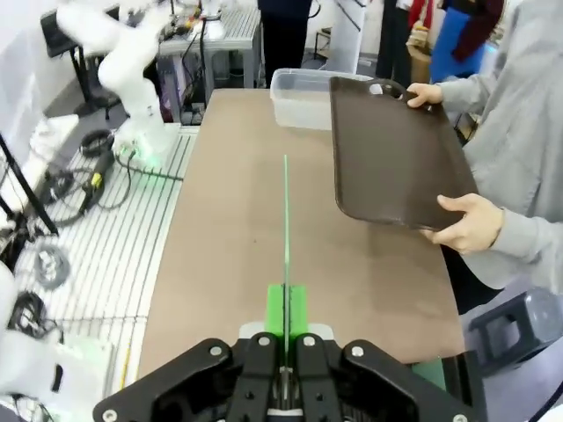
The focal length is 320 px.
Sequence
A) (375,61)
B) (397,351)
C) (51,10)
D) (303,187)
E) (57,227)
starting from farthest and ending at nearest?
(375,61)
(51,10)
(57,227)
(303,187)
(397,351)

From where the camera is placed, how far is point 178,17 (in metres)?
1.92

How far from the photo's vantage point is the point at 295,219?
0.68m

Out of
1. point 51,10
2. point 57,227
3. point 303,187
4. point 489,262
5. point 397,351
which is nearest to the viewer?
point 397,351

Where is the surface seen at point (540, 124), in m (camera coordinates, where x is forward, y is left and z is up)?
(0.389, -0.445, 0.163)

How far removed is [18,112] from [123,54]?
465 mm

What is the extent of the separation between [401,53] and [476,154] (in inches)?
90.34

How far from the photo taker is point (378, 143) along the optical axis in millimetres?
572

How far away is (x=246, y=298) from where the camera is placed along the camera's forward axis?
0.56 metres

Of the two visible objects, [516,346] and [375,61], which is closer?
[516,346]

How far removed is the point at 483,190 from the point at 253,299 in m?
0.50

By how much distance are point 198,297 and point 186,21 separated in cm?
202.4

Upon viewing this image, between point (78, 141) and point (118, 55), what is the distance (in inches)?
20.98

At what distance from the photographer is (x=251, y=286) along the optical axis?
1.881 ft

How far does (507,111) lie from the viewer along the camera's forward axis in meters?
0.47

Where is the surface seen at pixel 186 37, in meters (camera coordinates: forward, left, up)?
(1.686, 0.589, 1.143)

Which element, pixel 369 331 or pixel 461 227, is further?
pixel 369 331

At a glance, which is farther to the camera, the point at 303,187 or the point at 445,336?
the point at 303,187

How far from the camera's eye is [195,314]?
0.53 m

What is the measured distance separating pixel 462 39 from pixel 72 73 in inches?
150.96

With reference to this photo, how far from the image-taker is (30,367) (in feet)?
1.20

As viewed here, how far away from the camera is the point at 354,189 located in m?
0.50

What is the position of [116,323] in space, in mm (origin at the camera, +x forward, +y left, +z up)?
(634, 381, -240)
